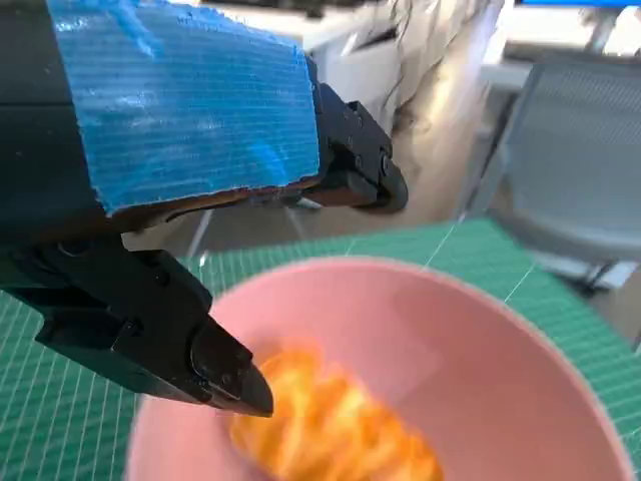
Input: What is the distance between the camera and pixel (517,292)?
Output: About 367 millimetres.
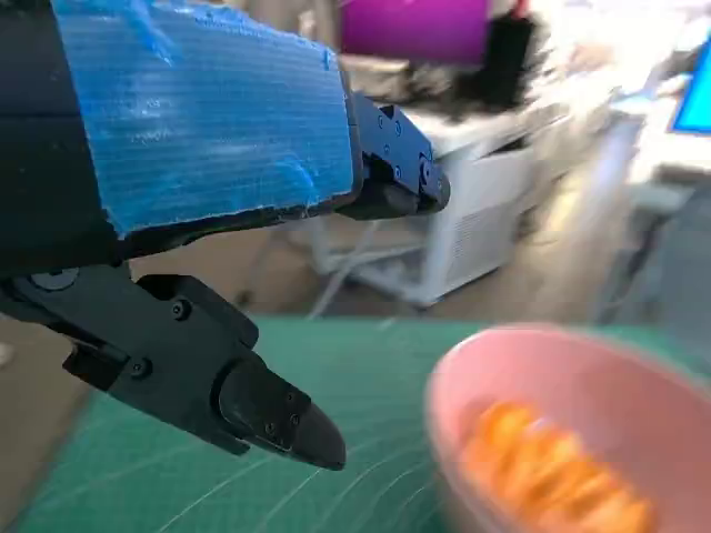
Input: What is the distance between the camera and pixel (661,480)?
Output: About 277 millimetres.
